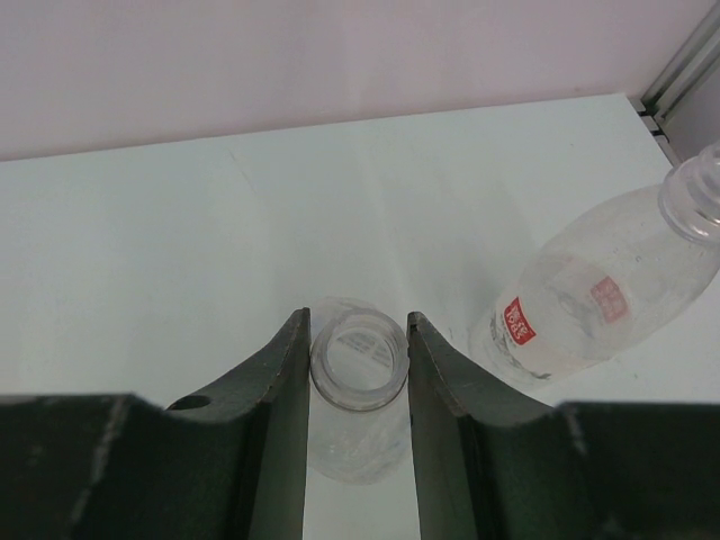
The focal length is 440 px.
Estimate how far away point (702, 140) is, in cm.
46.7
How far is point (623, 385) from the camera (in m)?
0.331
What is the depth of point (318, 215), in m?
0.383
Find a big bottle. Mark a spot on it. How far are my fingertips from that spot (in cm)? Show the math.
Where the fingertips would meet: at (361, 323), depth ≈ 14.9 cm
Big bottle: at (633, 261), depth ≈ 17.7 cm
Ahead = object depth - fingertip depth = 17.7 - 14.9 = 2.8 cm
Right of the fingertips ≈ 11.1 cm
Down from the fingertips ≈ -2.2 cm
Distance = √(ahead² + right² + down²) = √(2.8² + 11.1² + (-2.2)²) = 11.7 cm
